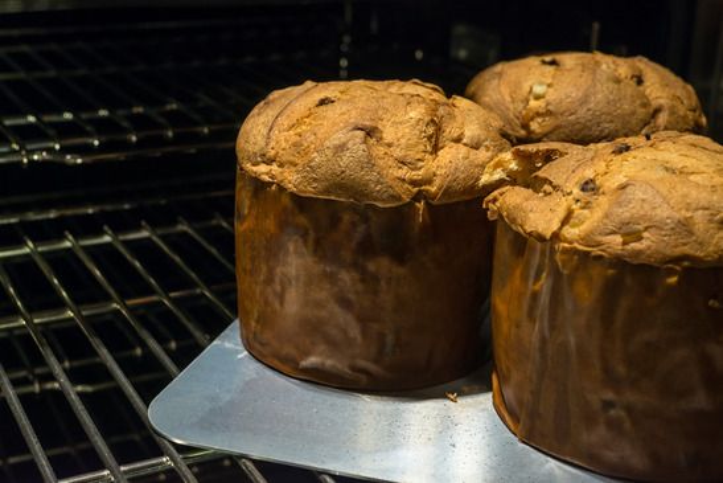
Measured point to point, the chrome rack bar at (109, 361) and the golden brown panettone at (364, 232) are 8 inches apart.
The distance between the lens and the golden brown panettone at (364, 232) is 39 inches.
The width across the golden brown panettone at (364, 232) works out to 7 inches.
